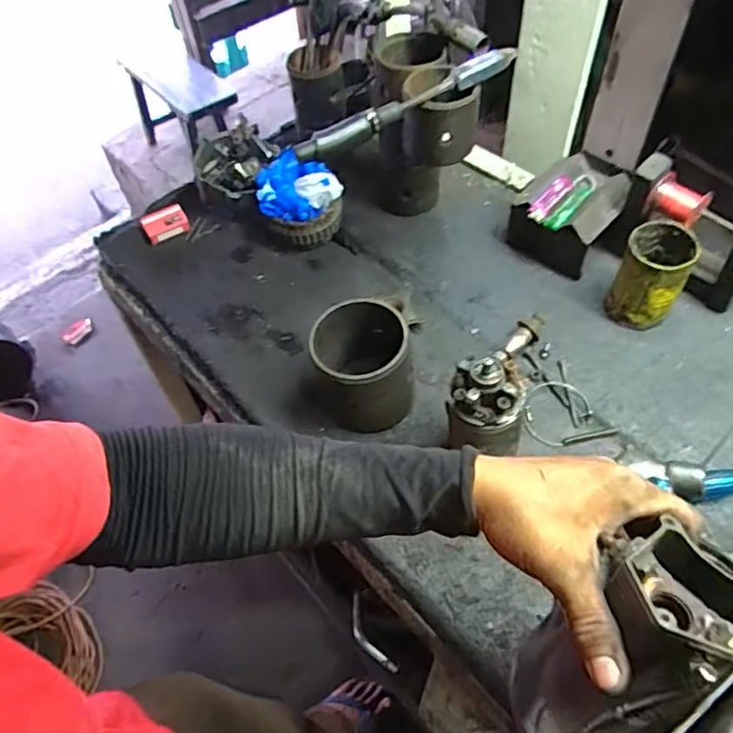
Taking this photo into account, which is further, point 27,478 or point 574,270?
point 574,270

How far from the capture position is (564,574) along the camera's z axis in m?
0.314

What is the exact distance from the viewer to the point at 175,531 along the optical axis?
35.5 centimetres

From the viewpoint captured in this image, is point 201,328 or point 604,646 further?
point 201,328

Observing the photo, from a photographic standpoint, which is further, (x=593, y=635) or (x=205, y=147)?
(x=205, y=147)

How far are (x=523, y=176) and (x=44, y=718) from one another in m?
0.863

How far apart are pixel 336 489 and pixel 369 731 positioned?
1102mm

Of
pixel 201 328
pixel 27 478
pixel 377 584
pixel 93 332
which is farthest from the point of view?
pixel 93 332

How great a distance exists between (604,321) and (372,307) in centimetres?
30.9

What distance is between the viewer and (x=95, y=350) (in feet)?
6.499

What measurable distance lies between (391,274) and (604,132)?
772 mm

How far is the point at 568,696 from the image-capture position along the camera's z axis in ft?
1.183

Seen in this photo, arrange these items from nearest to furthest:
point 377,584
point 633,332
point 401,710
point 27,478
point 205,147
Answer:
point 27,478
point 377,584
point 633,332
point 205,147
point 401,710

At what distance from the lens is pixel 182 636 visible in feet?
4.502

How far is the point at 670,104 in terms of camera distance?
7.793ft

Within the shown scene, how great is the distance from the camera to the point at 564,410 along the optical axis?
0.685m

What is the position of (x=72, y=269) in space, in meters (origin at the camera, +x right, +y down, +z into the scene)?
(-1.303, -0.429, 2.552)

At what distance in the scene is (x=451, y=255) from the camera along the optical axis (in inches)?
32.91

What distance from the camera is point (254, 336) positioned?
2.617 feet

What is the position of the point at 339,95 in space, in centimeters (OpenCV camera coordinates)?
(-4.1, -41.0, 86.9)

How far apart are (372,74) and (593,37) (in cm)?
33.2

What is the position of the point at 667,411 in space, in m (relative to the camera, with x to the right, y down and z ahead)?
(0.349, 0.052, 0.668)

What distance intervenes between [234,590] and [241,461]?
1.201 meters
